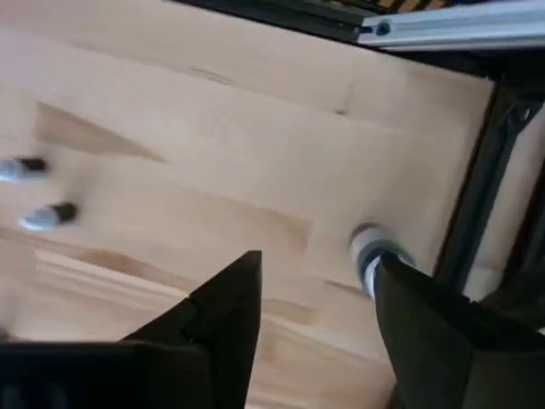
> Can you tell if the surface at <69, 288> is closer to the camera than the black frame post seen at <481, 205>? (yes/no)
No.
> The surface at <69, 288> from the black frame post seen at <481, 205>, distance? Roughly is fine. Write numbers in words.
Thirty-five centimetres.
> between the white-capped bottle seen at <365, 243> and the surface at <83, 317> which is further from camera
The surface at <83, 317>.
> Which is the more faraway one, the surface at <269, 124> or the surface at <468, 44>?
The surface at <269, 124>.
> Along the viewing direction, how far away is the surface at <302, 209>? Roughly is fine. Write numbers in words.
Thirty centimetres.
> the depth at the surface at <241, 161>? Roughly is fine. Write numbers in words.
Thirty centimetres.
